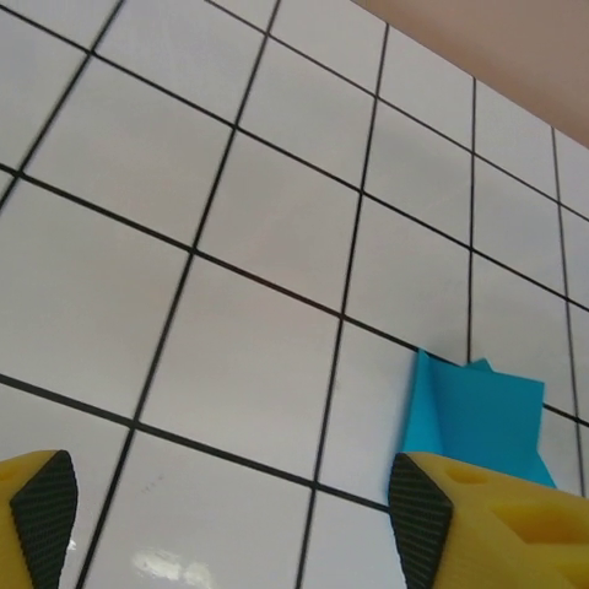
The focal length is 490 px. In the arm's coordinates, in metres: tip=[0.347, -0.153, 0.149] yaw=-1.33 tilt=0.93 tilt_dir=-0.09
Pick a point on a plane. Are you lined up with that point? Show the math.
Plane: pixel (480, 411)
Where the gripper would land if it went straight down: (100, 489)
Offset right in the image ≈ 0.211 m
Offset up in the image ≈ 0.044 m
Image right, in the arm's axes = (cos(yaw), sin(yaw)) = (cos(-1.33), sin(-1.33)) = (0.238, -0.971)
Image up, in the arm's axes = (-sin(yaw), cos(yaw)) = (0.971, 0.238)
Move = offset right × image right + offset up × image up = 0.211 × (0.238, -0.971) + 0.044 × (0.971, 0.238) = (0.093, -0.194) m
New position = tip + move = (0.347, -0.153) + (0.093, -0.194) = (0.440, -0.347) m
Distance to move = √(0.093² + (-0.194)²) = 0.215 m
Lined up (within 0.02 m)? 0.215 ≥ 0.02, so no
